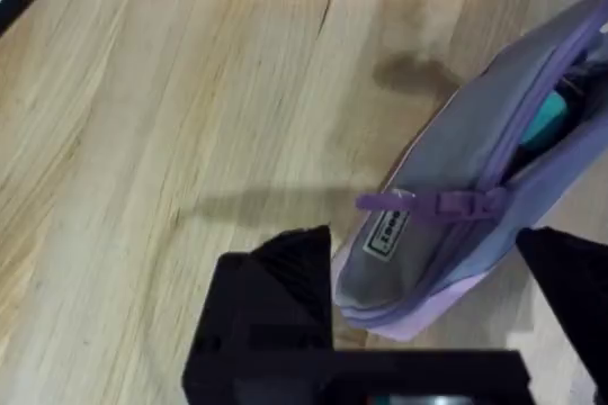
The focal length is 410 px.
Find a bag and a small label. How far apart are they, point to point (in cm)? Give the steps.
Bag: pixel (474, 186), depth ≈ 18.4 cm
Small label: pixel (384, 236), depth ≈ 22.2 cm
Offset in the image plane ≈ 4.4 cm
Depth offset = 22.2 - 18.4 = 3.8 cm
Total distance = sqrt(offset in the image plane^2 + depth offset^2) = sqrt(4.4^2 + 3.8^2) = 5.8 cm
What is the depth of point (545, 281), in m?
0.177
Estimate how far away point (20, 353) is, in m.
0.273
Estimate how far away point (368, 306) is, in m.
0.211
